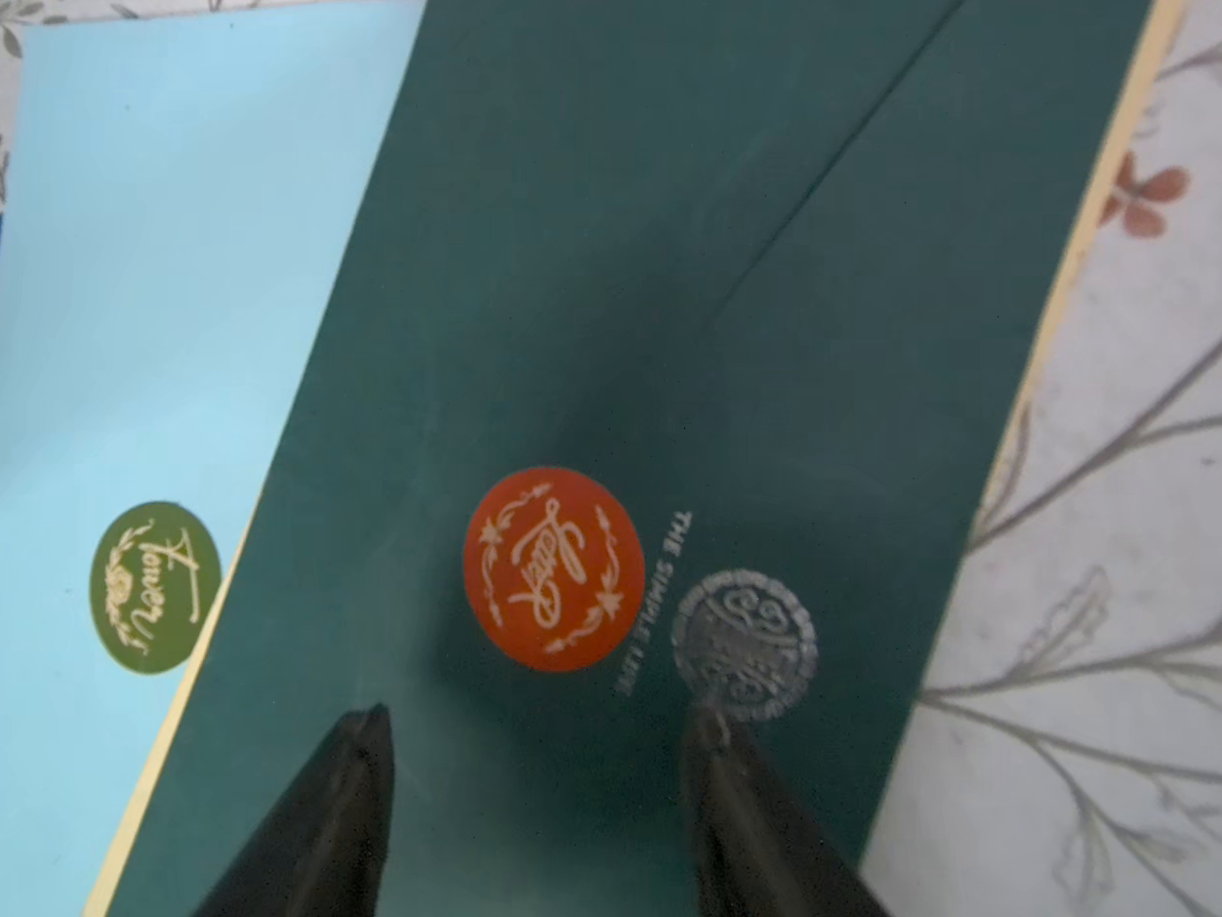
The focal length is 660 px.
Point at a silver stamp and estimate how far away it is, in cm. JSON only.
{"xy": [743, 645], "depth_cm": 10.1}
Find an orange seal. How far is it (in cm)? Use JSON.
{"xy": [552, 568], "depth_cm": 11.0}
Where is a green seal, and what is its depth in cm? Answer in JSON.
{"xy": [154, 586], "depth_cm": 13.4}
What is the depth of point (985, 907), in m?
0.09
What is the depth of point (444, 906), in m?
0.11
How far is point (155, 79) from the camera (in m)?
0.15
